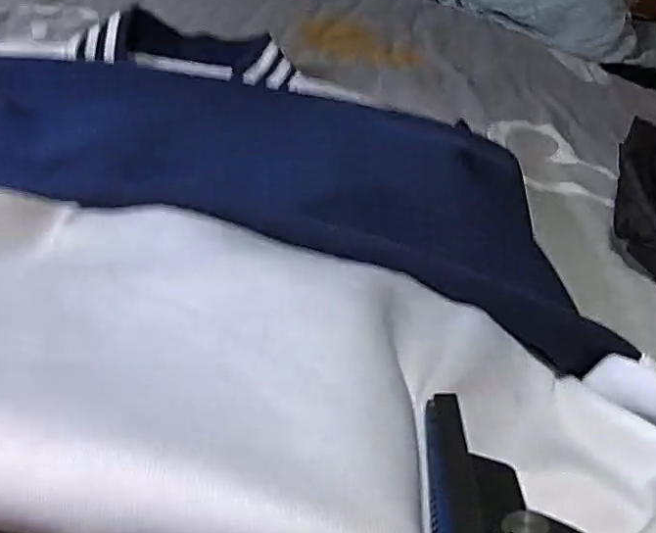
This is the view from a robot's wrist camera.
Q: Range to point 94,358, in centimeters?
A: 12.7cm
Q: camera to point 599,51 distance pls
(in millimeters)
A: 704mm
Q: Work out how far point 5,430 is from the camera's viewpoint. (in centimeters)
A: 10.0cm
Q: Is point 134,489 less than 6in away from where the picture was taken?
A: Yes
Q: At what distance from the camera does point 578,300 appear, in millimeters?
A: 301mm
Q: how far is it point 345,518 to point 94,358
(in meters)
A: 0.071m
